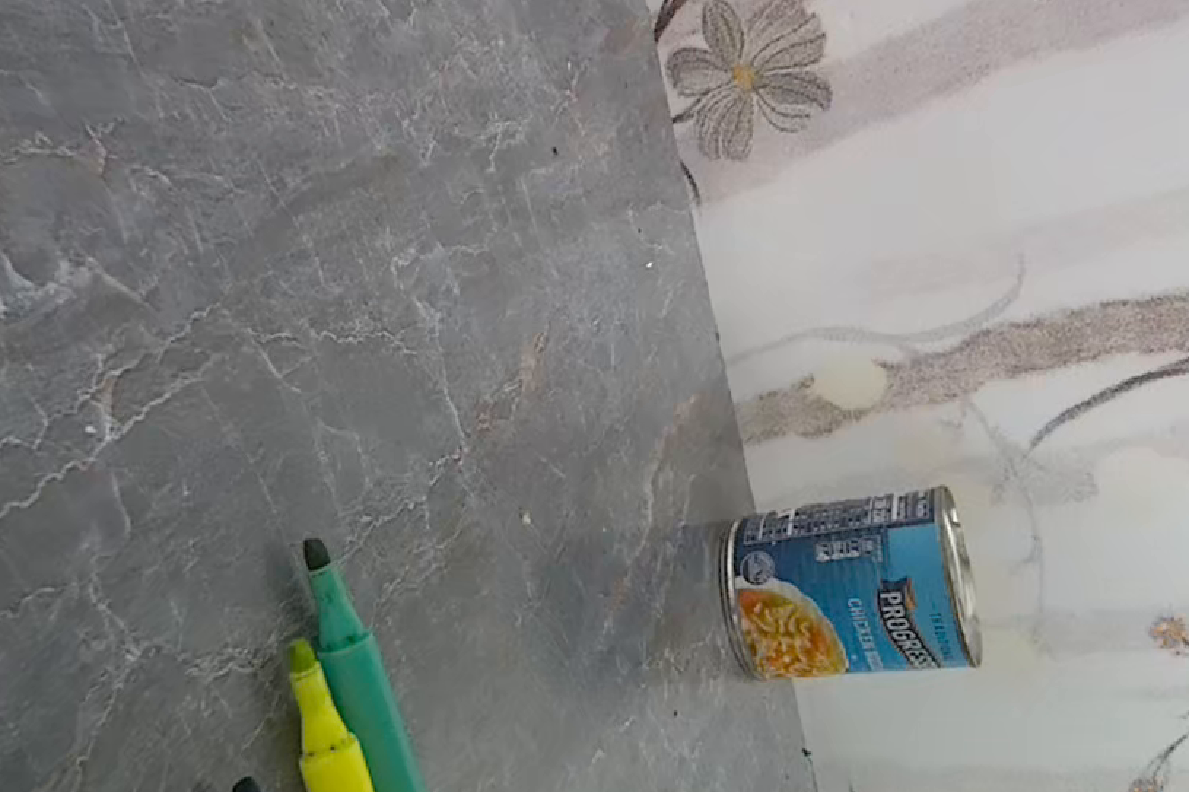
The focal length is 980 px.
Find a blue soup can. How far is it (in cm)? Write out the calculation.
Position in the image: (852, 603)
Endpoints: (730, 607), (964, 576)
Size in the image = √((964 − 730)² + (607 − 576)²) = 236 px
Real size ≈ 11.0 cm
Depth = focal length × real size / size in the image = 980 × 11.0 / 236 = 45.7 cm
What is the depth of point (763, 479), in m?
0.683
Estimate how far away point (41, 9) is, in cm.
21.3
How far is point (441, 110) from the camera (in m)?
0.355
